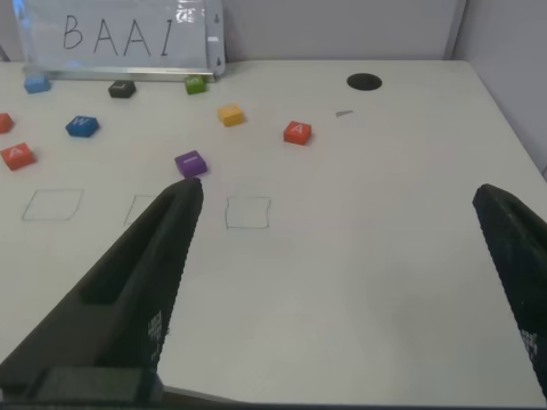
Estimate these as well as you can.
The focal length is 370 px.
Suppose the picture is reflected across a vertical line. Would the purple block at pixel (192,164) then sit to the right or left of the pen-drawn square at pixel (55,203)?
left
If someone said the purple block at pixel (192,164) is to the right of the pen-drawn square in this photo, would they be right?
yes
